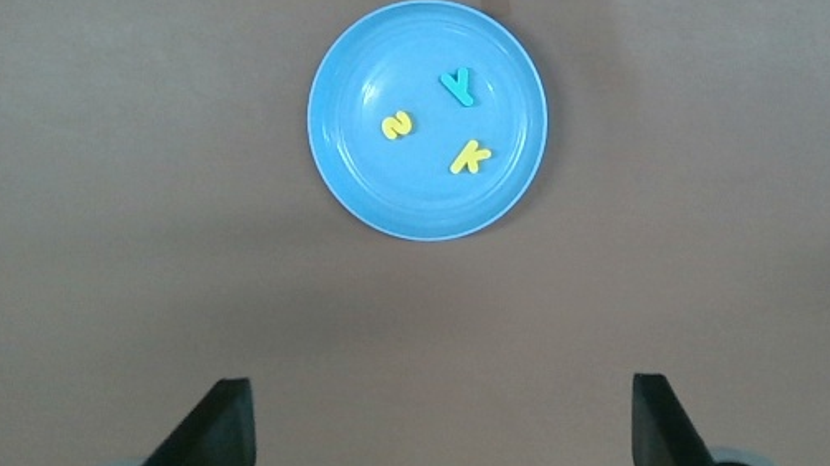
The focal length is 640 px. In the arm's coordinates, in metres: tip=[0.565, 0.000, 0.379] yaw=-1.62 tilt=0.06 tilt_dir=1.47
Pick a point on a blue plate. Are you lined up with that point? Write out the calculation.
Blue plate: pixel (435, 63)
Where the gripper would land: (503, 181)
Gap right in the image ≈ -0.056 m
Gap up in the image ≈ 0.099 m
Image right, in the arm's axes = (cos(yaw), sin(yaw)) = (cos(-1.62), sin(-1.62)) = (-0.049, -0.999)
Image up, in the arm's axes = (-sin(yaw), cos(yaw)) = (0.999, -0.049)
Move = gap right · image right + gap up · image up = -0.056 · (-0.049, -0.999) + 0.099 · (0.999, -0.049) = (0.102, 0.051) m
Goal = tip + move = (0.565, 0.000) + (0.102, 0.051) = (0.667, 0.051) m
Distance to move = √(0.102² + 0.051²) = 0.114 m
Lined up (within 0.02 m)? 0.114 ≥ 0.02, so no
